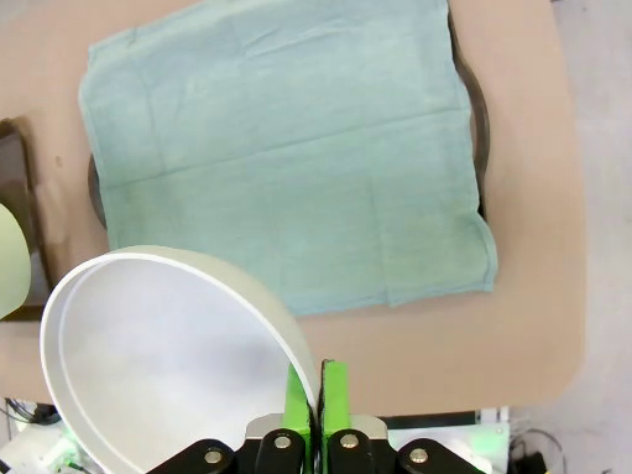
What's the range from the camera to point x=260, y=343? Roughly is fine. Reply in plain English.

Approximately 6 in.

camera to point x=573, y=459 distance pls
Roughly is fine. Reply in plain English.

Around 53 in.

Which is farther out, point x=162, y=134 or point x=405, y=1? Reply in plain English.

My answer is point x=162, y=134.

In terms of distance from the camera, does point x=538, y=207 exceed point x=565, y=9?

no

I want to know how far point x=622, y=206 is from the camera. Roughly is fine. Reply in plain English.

Approximately 46 in.

